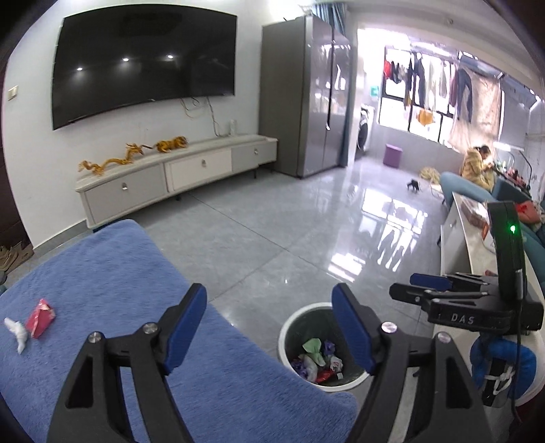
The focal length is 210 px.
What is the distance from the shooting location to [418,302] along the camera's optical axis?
0.156 meters

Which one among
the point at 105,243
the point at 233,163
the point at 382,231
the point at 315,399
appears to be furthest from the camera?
the point at 233,163

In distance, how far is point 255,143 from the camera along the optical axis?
1.806m

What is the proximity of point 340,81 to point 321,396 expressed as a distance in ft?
8.526

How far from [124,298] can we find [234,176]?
190.1cm

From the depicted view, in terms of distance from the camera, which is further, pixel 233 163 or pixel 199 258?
pixel 233 163

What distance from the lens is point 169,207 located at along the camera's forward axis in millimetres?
1471

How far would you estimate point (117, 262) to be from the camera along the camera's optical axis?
1.051 ft

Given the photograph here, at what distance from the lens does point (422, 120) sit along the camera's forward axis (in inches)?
102.38

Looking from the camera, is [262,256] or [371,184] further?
[371,184]

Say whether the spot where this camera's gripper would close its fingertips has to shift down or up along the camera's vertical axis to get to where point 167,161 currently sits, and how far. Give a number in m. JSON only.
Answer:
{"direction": "up", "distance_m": 0.503}

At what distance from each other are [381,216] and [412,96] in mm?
2900

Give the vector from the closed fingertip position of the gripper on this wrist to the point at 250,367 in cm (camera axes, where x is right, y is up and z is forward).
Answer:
(-2.2, -12.4, 7.2)

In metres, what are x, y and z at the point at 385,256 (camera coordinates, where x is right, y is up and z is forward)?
(0.682, -0.158, 1.098)

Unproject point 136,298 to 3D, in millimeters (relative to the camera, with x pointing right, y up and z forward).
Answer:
(-207, -107, 264)

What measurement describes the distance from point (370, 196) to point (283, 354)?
71.41 inches

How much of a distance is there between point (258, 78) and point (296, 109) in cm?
60.1

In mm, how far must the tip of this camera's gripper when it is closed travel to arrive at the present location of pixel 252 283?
814

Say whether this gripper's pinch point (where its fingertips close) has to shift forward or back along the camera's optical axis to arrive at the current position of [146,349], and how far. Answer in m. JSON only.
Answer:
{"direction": "back", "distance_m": 0.072}

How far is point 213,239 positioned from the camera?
116.9 cm

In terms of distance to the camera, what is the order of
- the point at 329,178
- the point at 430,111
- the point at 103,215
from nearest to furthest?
the point at 103,215 < the point at 329,178 < the point at 430,111

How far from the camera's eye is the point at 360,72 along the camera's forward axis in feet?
6.491

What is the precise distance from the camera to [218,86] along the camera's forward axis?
1461 mm

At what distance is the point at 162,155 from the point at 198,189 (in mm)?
516

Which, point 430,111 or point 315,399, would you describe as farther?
point 430,111

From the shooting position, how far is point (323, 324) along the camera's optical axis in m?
0.535

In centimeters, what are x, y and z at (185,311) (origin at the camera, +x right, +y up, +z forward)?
(-4.0, -3.9, 8.8)
